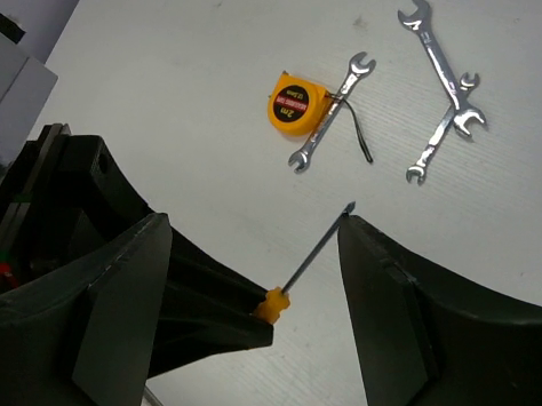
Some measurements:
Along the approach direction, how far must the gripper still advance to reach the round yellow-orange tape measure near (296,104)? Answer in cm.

25.1

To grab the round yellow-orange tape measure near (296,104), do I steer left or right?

right

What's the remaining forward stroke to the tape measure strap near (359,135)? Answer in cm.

21.2

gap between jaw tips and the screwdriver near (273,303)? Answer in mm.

72

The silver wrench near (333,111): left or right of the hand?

right

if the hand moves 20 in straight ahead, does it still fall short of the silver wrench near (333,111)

no

